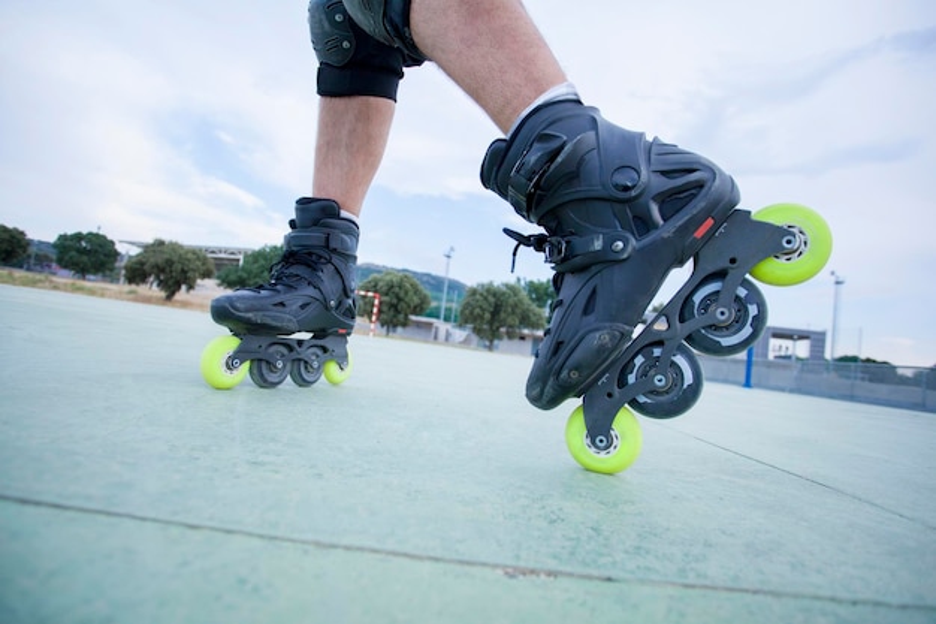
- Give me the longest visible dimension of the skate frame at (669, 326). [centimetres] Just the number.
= 23.6
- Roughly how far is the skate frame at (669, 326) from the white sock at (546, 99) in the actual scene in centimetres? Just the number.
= 22.6
